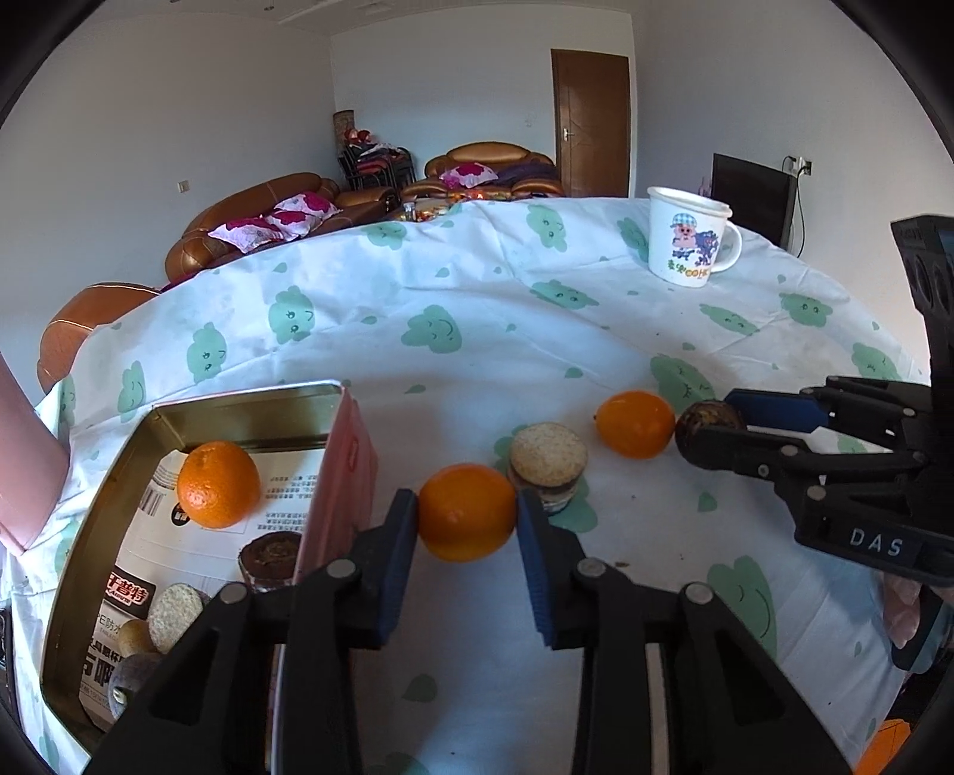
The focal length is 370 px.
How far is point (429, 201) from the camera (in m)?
2.216
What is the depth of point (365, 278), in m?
0.317
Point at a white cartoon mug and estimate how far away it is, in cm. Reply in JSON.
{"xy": [687, 224], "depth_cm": 28.1}
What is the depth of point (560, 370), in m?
0.229
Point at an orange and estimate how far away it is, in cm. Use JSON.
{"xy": [468, 501], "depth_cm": 11.1}
